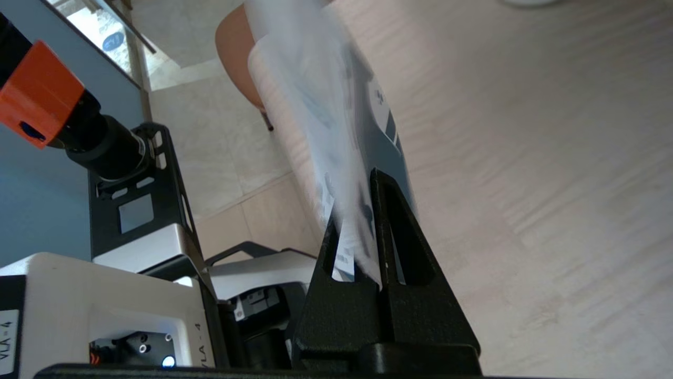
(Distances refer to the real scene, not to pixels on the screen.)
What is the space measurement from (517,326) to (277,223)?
991 mm

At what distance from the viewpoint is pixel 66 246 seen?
1.02 m

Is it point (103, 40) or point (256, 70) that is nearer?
point (256, 70)

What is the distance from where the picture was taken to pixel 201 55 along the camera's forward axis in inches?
65.47

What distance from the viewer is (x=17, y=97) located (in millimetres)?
362

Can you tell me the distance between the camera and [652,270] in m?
0.22

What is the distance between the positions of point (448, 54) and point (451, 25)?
0.04m

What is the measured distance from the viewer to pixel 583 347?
207 mm

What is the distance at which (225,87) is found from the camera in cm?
152.2

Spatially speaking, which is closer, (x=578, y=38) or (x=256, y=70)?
(x=578, y=38)

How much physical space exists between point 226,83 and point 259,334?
115.5 centimetres

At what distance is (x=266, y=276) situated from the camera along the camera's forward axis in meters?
0.82

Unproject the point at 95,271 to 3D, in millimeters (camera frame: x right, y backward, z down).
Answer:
(-221, -305, 75)

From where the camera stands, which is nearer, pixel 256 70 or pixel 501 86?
pixel 501 86

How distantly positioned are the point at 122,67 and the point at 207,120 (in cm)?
52.8

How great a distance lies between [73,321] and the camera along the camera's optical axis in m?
0.26

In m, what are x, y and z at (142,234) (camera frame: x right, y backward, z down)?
(-0.297, -0.509, 0.069)
